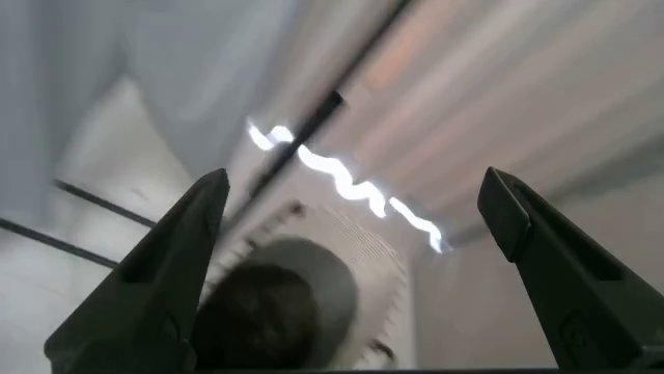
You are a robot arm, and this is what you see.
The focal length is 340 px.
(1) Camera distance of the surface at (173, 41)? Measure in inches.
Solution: It's roughly 18.6in from the lens.
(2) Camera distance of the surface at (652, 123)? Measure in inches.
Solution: It's roughly 40.9in from the lens.
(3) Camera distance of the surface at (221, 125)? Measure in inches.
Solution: It's roughly 26.0in from the lens.
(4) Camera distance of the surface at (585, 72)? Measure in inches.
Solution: It's roughly 39.0in from the lens.
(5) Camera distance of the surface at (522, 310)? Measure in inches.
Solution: It's roughly 41.5in from the lens.
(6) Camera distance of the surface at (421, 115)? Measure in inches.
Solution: It's roughly 48.2in from the lens.
